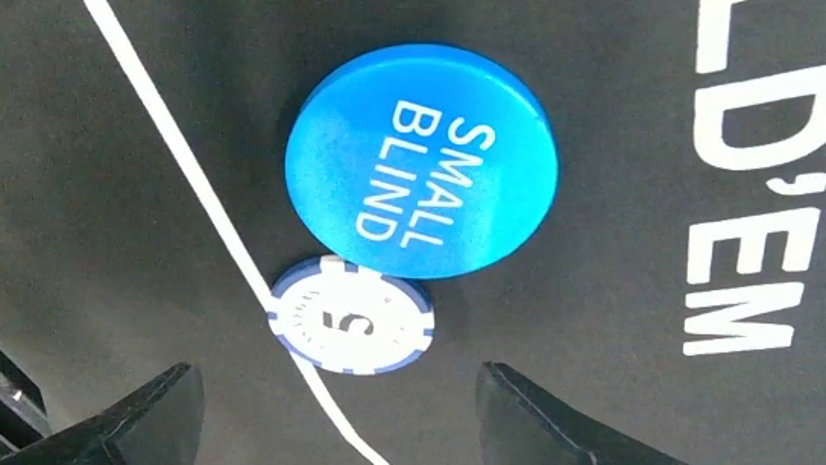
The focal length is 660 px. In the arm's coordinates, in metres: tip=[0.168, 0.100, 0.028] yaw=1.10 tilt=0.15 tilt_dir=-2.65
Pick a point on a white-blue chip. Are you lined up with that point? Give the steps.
White-blue chip: pixel (353, 318)
Where the gripper would land: (346, 323)
Gap right in the image ~ 0.002 m
Gap up in the image ~ 0.002 m
Image right, in the arm's axes = (cos(yaw), sin(yaw)) = (cos(1.10), sin(1.10)) = (0.454, 0.891)
Image up, in the arm's axes = (-sin(yaw), cos(yaw)) = (-0.891, 0.454)
Move = gap right * image right + gap up * image up = 0.002 * (0.454, 0.891) + 0.002 * (-0.891, 0.454) = (-0.001, 0.003) m
Goal = tip + move = (0.168, 0.100) + (-0.001, 0.003) = (0.167, 0.103) m
Length of the move = sqrt((-0.001)**2 + 0.003**2) = 0.003 m
Lined up (within 0.02 m)? 0.003 < 0.02, so yes
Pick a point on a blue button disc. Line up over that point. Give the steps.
Blue button disc: pixel (424, 160)
Where the gripper would land: (346, 323)
Gap right in the image ~ 0.014 m
Gap up in the image ~ 0.051 m
Image right, in the arm's axes = (cos(yaw), sin(yaw)) = (cos(1.10), sin(1.10)) = (0.454, 0.891)
Image up, in the arm's axes = (-sin(yaw), cos(yaw)) = (-0.891, 0.454)
Move = gap right * image right + gap up * image up = 0.014 * (0.454, 0.891) + 0.051 * (-0.891, 0.454) = (-0.039, 0.036) m
Goal = tip + move = (0.168, 0.100) + (-0.039, 0.036) = (0.129, 0.136) m
Length of the move = sqrt((-0.039)**2 + 0.036**2) = 0.053 m
Lined up before moving (within 0.02 m)? 0.053 >= 0.02, so no
